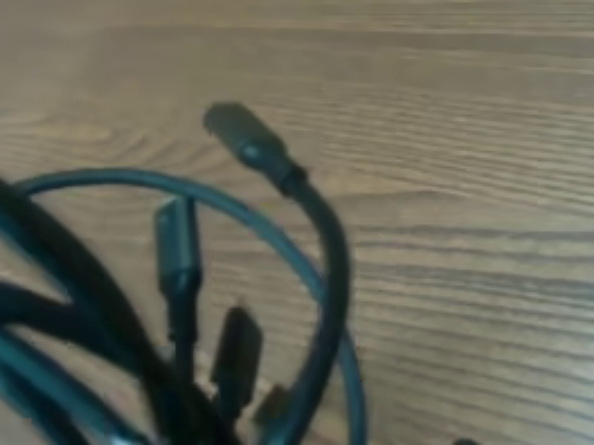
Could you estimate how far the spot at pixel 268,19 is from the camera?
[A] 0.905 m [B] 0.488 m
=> B
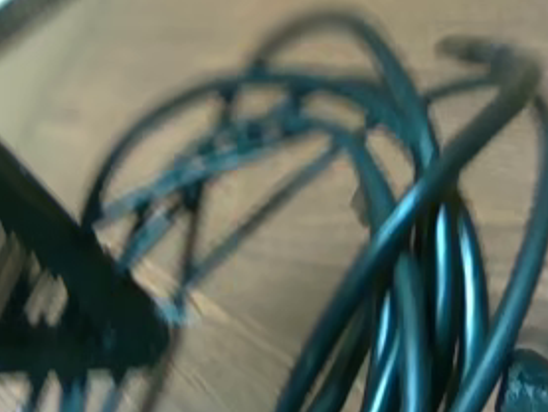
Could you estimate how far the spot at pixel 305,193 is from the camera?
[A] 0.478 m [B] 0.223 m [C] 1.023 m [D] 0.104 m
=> A
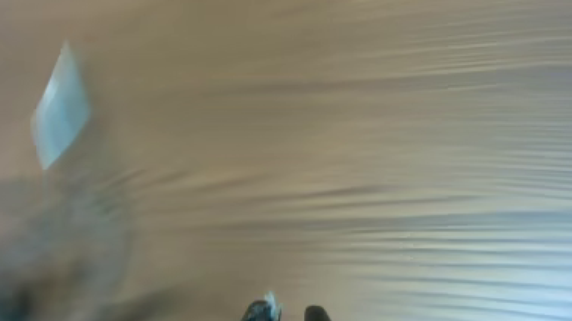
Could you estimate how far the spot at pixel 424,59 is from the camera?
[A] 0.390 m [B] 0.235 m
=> A
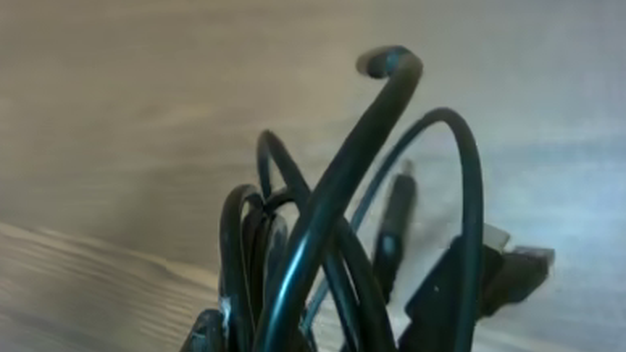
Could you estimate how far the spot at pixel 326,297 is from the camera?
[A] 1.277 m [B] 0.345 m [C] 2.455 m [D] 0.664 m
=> B
